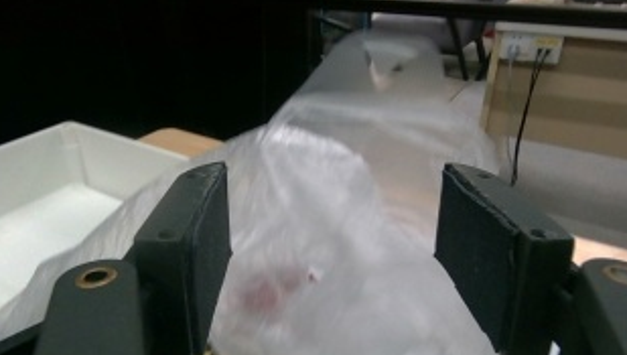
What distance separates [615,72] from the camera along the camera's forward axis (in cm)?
128.3

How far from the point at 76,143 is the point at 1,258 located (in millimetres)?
169

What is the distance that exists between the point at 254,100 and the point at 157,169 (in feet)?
3.805

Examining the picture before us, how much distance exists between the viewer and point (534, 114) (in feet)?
4.707

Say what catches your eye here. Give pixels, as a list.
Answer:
- bag (337, 193)

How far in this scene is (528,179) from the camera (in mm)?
1918

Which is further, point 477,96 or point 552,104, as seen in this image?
point 477,96

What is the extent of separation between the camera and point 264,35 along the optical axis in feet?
5.057

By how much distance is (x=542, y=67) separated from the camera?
1.363m

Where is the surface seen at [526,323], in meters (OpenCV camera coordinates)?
(0.037, 0.025, 0.076)

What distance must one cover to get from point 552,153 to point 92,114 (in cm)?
199.0

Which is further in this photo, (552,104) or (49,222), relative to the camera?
(552,104)

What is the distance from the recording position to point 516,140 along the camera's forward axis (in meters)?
1.482

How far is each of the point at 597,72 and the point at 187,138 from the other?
122.0 cm

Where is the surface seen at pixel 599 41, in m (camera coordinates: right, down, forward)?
(0.822, -0.391, 1.270)

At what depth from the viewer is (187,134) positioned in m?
0.751

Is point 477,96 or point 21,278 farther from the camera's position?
point 477,96

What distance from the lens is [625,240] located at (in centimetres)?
152.5
